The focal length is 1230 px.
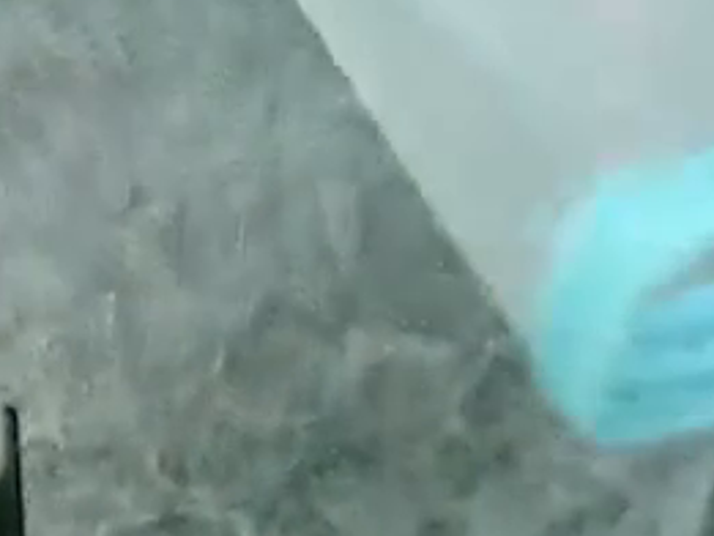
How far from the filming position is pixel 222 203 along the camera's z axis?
0.22 m

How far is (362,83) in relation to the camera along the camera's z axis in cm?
23.7

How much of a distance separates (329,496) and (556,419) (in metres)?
0.04

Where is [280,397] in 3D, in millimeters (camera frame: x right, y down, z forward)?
(-13, 22, 209)

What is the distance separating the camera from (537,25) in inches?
9.04

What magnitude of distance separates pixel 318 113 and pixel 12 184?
5.9 centimetres

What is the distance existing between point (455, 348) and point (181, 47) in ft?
0.26

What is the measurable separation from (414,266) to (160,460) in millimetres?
56

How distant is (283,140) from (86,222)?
3.9 cm

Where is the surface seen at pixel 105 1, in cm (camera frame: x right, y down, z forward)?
(-4.9, -5.3, 24.0)

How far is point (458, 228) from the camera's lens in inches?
8.83

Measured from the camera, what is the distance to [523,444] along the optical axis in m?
0.21

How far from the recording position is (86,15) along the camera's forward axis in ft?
0.78

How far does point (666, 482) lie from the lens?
0.679 feet

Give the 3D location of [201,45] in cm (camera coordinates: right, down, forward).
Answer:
(-3.0, -4.3, 23.6)

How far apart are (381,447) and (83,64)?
93 mm

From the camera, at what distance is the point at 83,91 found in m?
0.23

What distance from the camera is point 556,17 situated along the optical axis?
230 mm
